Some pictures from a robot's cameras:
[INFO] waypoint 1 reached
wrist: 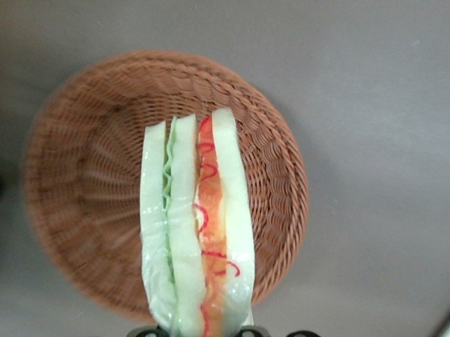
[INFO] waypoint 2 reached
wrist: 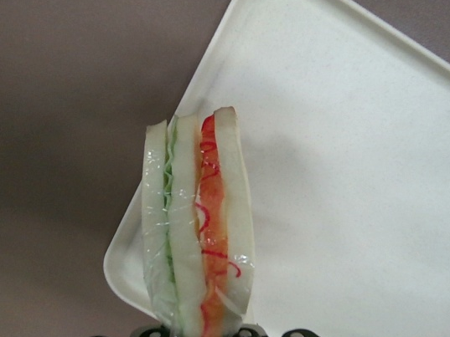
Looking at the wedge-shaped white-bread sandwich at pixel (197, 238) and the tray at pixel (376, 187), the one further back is the tray.
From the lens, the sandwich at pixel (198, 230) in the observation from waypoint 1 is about 0.129 meters away.
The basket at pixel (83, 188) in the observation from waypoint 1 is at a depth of 0.382 meters.
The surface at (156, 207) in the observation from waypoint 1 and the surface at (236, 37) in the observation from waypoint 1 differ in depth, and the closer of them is the surface at (156, 207) in the observation from waypoint 1.
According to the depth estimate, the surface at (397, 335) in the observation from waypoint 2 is 0.244 meters from the camera.
